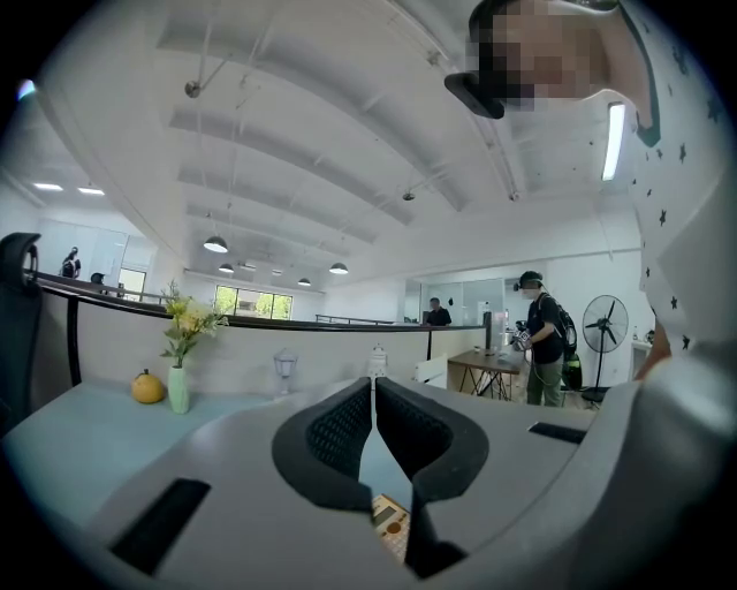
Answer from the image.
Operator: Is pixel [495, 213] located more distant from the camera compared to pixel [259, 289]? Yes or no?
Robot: No.
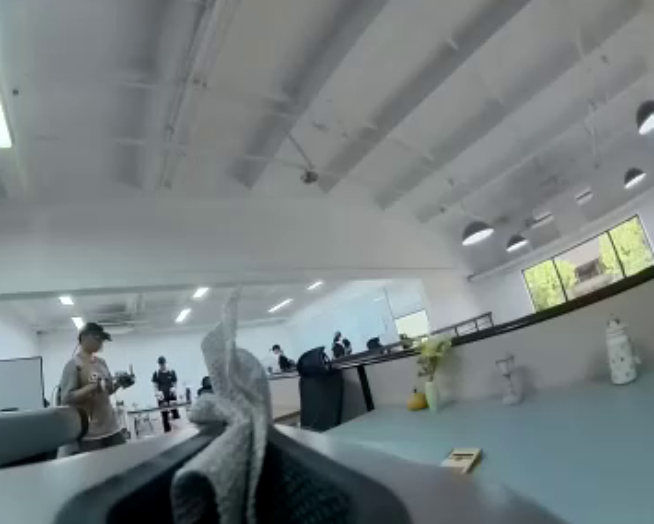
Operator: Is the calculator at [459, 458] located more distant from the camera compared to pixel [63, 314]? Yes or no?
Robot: No.
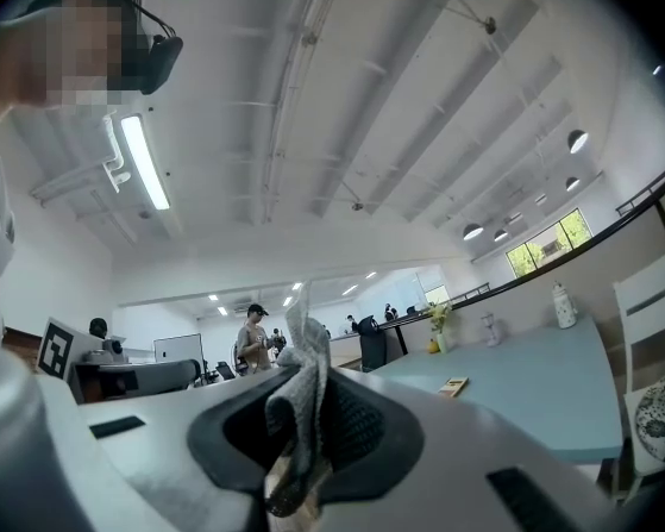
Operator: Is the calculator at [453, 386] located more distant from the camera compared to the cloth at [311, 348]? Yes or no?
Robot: Yes.
